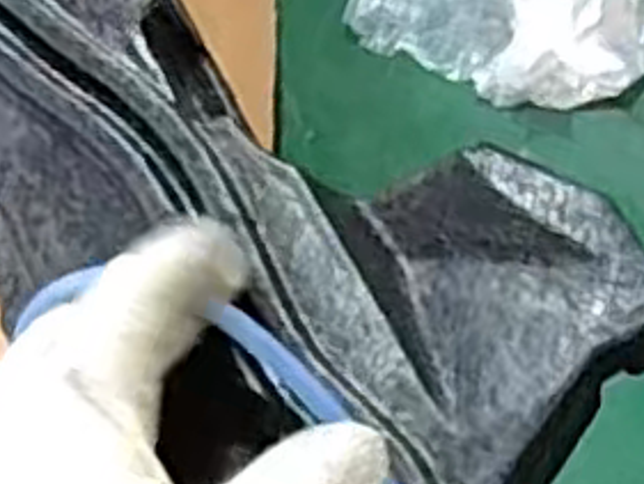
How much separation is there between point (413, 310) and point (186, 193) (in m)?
0.090

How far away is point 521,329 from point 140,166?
146 millimetres

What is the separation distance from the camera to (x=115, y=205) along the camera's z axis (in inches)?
19.27

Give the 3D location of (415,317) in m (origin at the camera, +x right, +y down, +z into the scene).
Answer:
(0.032, 0.026, 0.470)

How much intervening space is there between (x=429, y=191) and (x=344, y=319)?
0.062 meters

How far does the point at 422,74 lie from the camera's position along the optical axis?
1491mm

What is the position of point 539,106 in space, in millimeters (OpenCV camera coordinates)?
(225, -140, 1392)

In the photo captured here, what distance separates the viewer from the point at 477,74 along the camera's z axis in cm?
144.3

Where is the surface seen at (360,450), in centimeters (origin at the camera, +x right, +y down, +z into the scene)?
(1.2, 6.3, 41.5)

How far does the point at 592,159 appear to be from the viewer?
1.341 meters

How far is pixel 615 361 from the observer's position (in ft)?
1.485

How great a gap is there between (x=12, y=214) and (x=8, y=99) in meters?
0.044

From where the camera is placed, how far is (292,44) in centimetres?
159.3

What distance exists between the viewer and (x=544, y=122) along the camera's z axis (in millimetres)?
1390

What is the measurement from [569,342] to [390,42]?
1121 millimetres

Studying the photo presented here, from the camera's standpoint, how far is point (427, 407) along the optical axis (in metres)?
0.452

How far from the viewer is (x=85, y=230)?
1.604 feet

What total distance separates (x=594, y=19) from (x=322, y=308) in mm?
964
